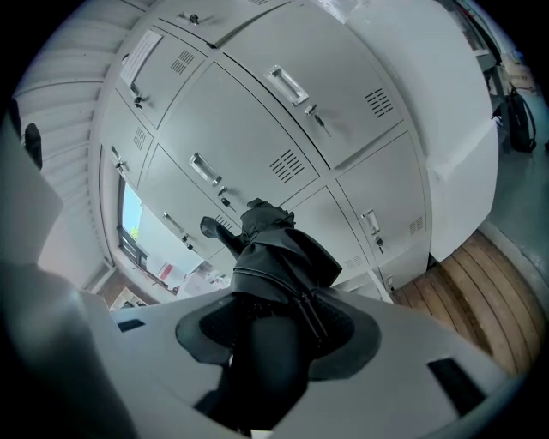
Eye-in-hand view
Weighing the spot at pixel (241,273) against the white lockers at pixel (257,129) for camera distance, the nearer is the spot at pixel (241,273).
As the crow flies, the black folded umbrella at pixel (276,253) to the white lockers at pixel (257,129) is 313 mm.
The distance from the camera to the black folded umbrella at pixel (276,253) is 107 mm.
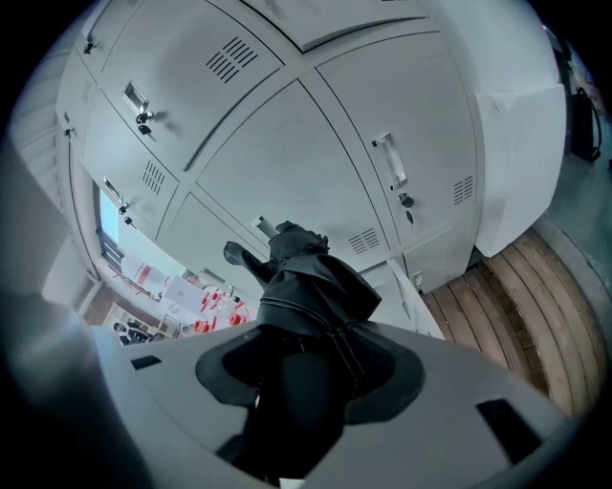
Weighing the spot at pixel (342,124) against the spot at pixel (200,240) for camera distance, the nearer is the spot at pixel (342,124).
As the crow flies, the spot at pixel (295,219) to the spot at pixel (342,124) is 208 mm.
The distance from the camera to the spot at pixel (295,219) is 318 mm.
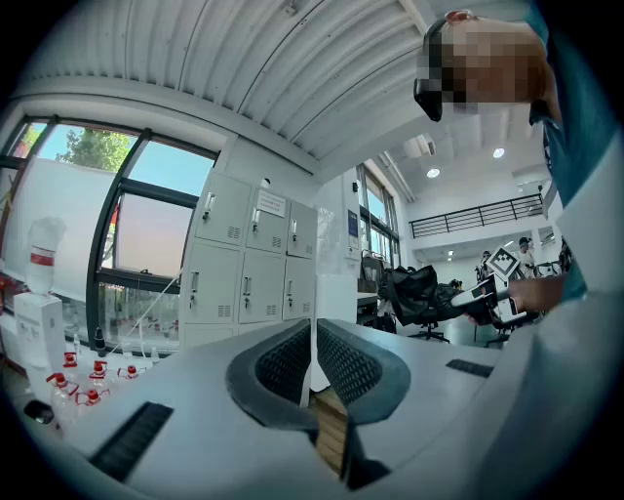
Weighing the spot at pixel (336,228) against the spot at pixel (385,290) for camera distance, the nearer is the spot at pixel (385,290).
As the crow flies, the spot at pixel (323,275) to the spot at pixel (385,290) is 925 mm.
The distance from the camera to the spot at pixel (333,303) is 1317 mm.
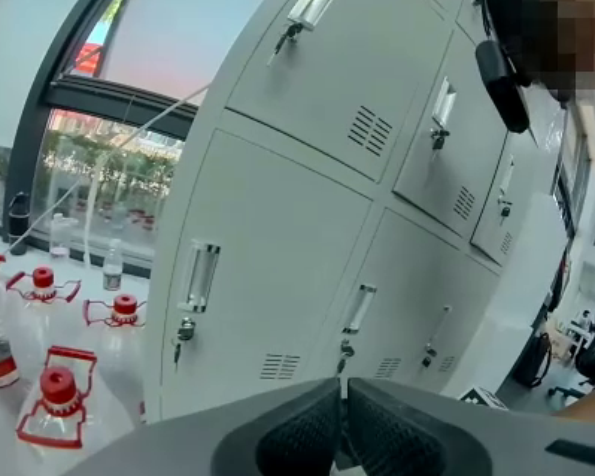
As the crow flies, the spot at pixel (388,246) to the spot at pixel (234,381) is 405 mm.
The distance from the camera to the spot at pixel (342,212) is 379 mm.
